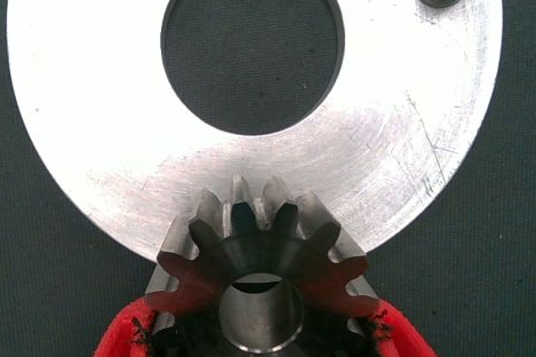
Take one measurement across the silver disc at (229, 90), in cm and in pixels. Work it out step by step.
Actual size ≈ 13.6 cm
Edges: (15, 90), (492, 90)
Apparent size = 492 − 15 = 477 px
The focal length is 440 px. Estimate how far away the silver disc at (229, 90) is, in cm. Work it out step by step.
Depth = focal length × actual size / apparent size = 440 × 13.6 / 477 = 12.5 cm
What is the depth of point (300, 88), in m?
0.130
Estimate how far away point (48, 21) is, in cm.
12.2
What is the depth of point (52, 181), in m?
0.135
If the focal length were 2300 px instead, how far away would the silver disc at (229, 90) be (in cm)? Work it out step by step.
Depth = focal length × actual size / apparent size = 2300 × 13.6 / 477 = 65.6 cm
